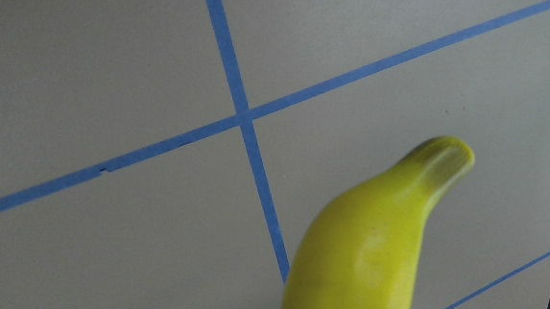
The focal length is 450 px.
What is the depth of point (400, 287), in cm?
14.1
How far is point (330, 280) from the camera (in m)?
0.139
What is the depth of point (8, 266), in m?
0.309
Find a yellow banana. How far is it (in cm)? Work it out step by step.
Position in the image: (352, 273)
Opposite edges: (321, 212), (419, 252)
Size in the image = √((419 − 321)² + (252 − 212)²) = 106 px
Actual size ≈ 3.6 cm
Distance = focal length × actual size / size in the image = 450 × 3.6 / 106 = 15.3 cm
